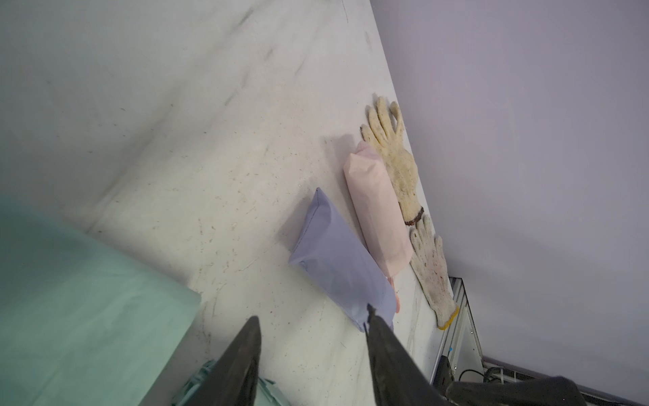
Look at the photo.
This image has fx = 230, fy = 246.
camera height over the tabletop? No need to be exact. It's 0.19 m up.
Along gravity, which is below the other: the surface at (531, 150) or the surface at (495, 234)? The surface at (495, 234) is lower.
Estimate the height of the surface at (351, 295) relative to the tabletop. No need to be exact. Its height is 0.04 m.
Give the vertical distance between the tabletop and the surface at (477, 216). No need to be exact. It's 0.07 m up.
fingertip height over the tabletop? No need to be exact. I'd estimate 0.12 m.
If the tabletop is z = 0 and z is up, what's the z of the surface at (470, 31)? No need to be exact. It's 0.13 m up.
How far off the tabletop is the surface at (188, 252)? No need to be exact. Its height is 0.00 m.
